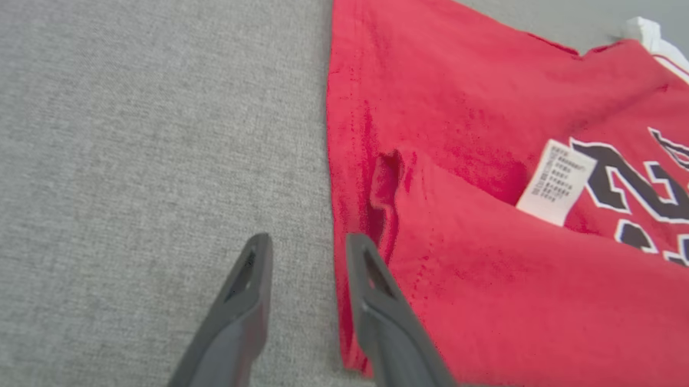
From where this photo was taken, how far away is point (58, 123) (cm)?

Looking through the camera, point (58, 123) is about 13.4 cm away.

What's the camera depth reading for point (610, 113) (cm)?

Point (610, 113) is at a depth of 23.5 cm.

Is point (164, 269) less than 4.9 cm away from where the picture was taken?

no

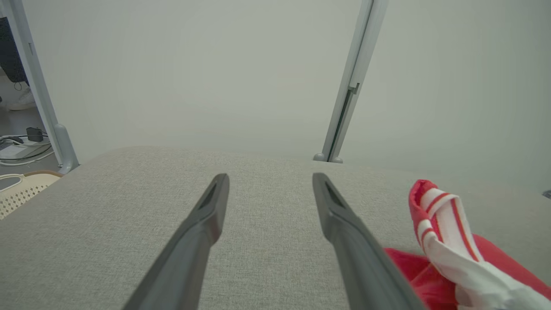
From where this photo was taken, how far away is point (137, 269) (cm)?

Looking through the camera, point (137, 269) is about 20.0 cm away.

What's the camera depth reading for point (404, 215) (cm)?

Point (404, 215) is at a depth of 31.9 cm.

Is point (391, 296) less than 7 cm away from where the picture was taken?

yes

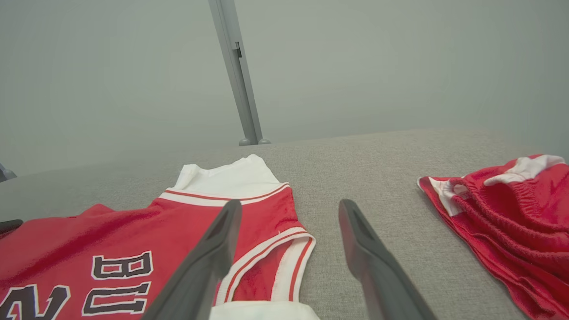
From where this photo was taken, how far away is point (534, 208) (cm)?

Looking through the camera, point (534, 208) is about 17.2 cm away.

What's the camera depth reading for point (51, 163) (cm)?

Point (51, 163) is at a depth of 86.5 cm.

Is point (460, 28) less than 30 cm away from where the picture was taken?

no

